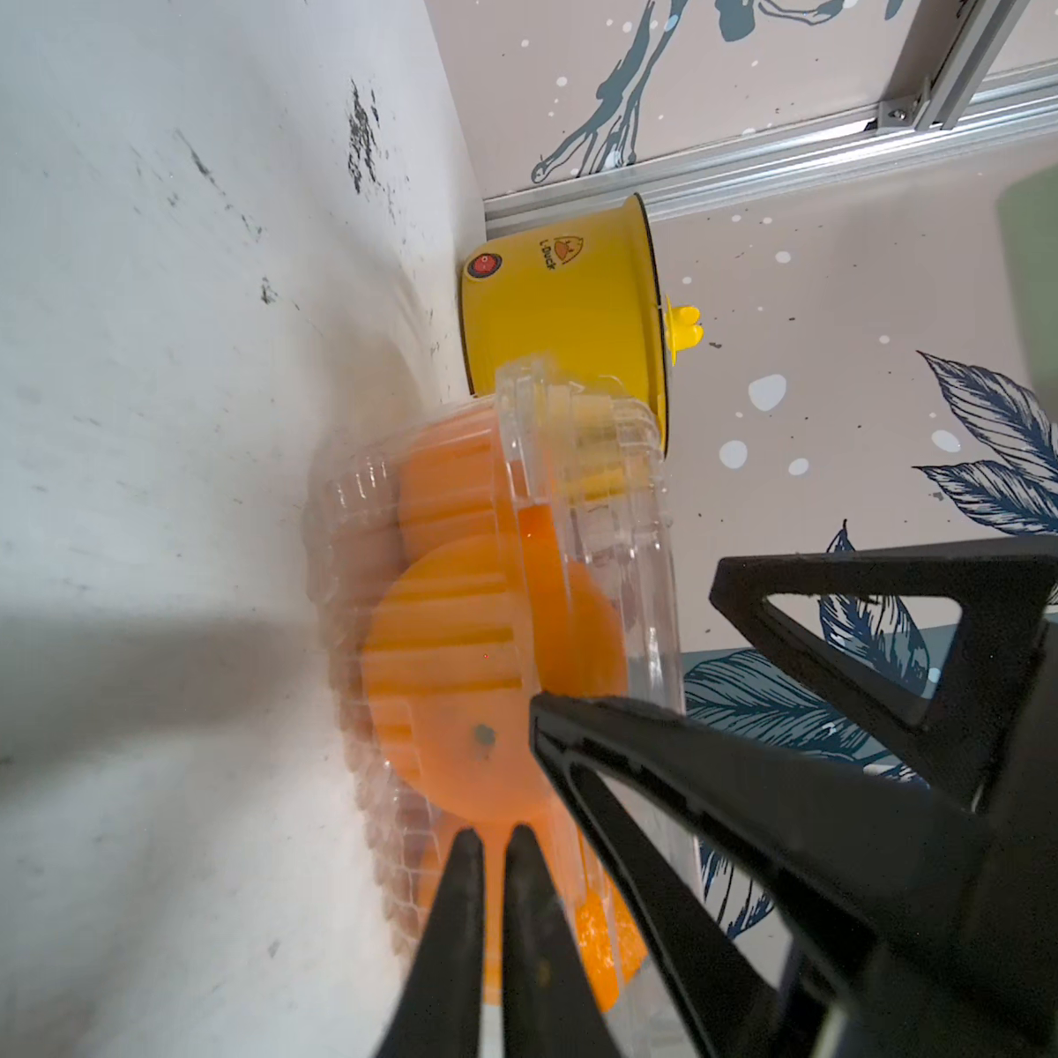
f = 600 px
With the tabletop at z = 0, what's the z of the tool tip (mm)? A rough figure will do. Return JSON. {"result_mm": 53}
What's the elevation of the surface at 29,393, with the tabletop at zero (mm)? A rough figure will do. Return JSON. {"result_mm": 0}
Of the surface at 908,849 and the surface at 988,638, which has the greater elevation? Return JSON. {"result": "surface at 988,638"}
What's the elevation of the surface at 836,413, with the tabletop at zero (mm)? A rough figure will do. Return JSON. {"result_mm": 284}
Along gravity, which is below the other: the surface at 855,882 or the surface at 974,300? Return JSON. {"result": "surface at 855,882"}
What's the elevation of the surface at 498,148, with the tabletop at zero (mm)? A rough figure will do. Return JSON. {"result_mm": 23}
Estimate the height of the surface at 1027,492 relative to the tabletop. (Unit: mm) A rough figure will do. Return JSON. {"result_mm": 397}
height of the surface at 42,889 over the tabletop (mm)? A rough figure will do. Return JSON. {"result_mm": 0}
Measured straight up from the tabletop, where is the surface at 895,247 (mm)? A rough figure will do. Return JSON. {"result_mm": 365}
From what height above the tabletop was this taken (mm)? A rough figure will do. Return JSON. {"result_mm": 73}
